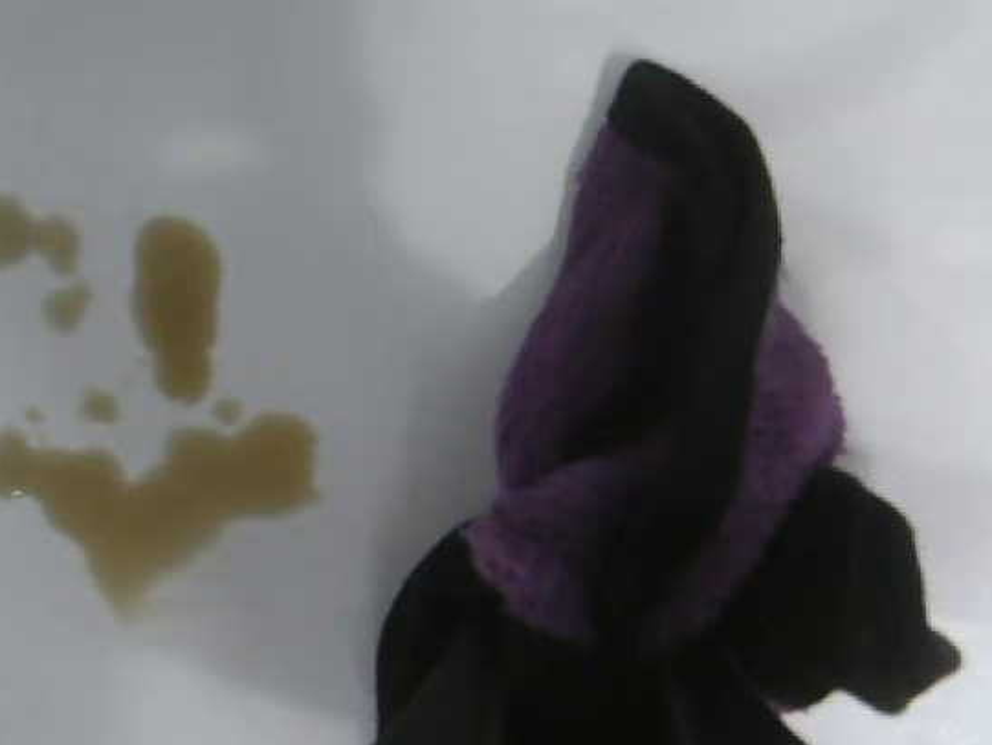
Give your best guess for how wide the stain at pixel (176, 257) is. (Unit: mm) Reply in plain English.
In reality, the stain at pixel (176, 257) is 12 millimeters wide.
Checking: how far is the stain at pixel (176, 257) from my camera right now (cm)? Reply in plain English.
The depth of the stain at pixel (176, 257) is 13.7 centimeters.
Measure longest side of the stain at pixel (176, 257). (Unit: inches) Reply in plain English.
Measured along its longest side, the stain at pixel (176, 257) is about 1.0 inches.
